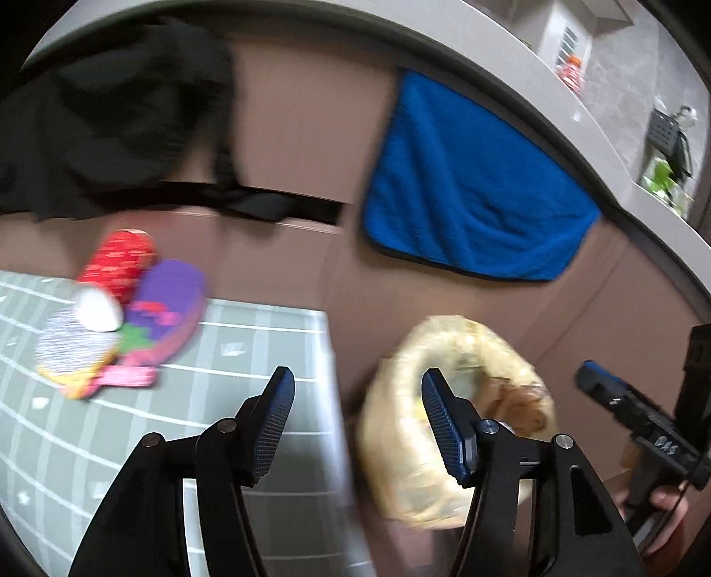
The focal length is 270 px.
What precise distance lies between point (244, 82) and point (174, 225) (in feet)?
0.454

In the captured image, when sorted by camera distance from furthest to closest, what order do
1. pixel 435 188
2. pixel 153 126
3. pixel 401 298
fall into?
pixel 401 298
pixel 435 188
pixel 153 126

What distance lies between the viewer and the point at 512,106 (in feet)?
0.567

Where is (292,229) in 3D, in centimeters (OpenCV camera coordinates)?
(-5.9, -6.3, 23.5)

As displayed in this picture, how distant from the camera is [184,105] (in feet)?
0.419

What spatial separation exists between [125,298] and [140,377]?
0.067 metres

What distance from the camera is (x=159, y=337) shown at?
171mm

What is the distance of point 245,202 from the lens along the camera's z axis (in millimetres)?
204

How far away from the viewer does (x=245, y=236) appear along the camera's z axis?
22.7 centimetres

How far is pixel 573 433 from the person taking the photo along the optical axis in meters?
0.318

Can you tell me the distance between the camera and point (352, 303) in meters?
0.307

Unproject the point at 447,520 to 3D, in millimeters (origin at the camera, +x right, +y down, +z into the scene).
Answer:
(76, 188, 166)

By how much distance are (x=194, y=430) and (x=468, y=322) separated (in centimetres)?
33.8

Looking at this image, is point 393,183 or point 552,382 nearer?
point 393,183

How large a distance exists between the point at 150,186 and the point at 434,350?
0.332 metres

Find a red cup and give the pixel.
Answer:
(118, 262)

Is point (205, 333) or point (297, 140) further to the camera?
point (205, 333)

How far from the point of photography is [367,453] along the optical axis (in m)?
0.221
